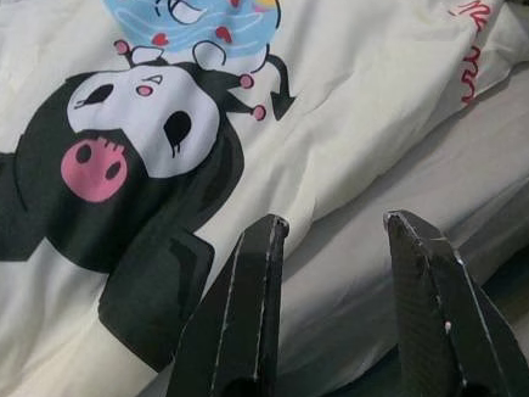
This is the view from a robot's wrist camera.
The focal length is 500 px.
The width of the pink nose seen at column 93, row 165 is 4cm.
